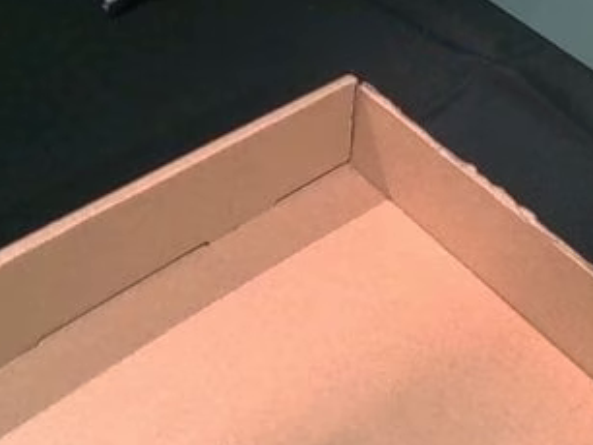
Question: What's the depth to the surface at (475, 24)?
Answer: ~358 mm

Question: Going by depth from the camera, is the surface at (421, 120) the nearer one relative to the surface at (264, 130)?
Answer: no

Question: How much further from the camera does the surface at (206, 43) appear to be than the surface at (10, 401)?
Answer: ~112 mm

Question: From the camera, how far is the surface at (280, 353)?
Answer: ~242 mm

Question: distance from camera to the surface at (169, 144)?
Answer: ~303 mm

